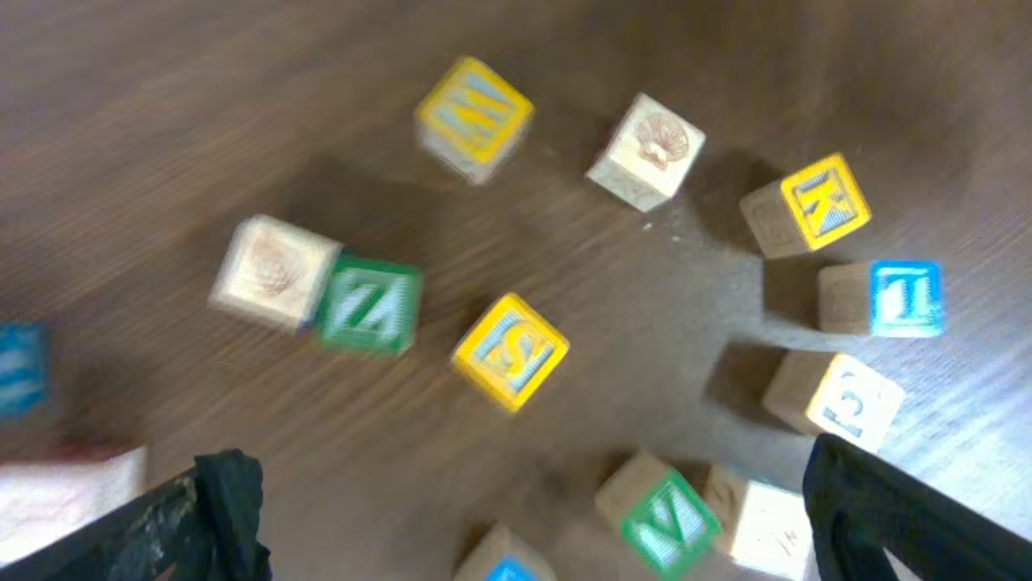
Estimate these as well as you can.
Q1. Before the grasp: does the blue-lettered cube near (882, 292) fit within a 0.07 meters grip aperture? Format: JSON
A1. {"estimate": true}

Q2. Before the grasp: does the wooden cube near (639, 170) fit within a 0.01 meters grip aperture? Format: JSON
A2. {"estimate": false}

